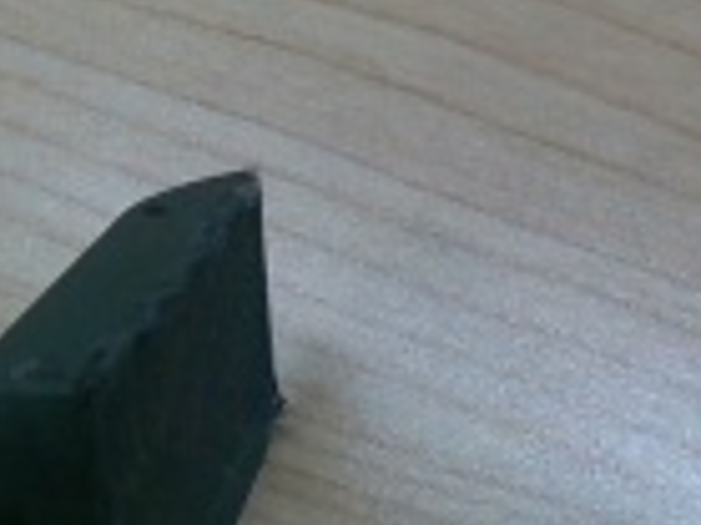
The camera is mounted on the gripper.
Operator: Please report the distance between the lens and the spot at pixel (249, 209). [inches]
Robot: ~3.6 inches
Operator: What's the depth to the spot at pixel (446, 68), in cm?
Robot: ~12.5 centimetres
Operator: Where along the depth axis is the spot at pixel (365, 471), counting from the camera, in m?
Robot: ~0.107 metres
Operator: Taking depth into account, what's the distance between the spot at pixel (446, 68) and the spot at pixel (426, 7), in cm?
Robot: ~0.9 centimetres
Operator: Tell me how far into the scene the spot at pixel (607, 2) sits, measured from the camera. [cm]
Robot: ~12.5 centimetres
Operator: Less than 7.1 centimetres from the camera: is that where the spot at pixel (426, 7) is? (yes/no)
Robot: No
